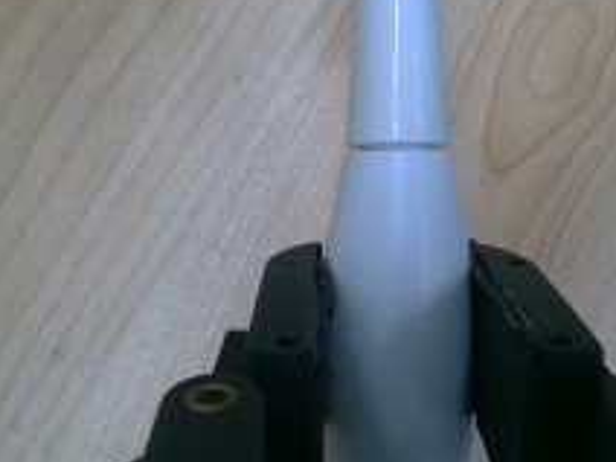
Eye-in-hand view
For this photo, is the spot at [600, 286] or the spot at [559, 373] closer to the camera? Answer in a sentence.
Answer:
The spot at [559, 373] is closest.
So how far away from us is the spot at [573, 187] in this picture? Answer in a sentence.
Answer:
I'd estimate 13.7 cm.
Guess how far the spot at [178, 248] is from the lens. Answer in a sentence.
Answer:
The depth is 13.5 cm.
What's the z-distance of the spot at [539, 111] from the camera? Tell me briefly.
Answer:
13.9 cm from the camera.
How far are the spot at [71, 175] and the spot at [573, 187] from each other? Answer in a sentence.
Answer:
My estimate is 10.9 cm.
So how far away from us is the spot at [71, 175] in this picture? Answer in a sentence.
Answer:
It's 13.7 cm away.
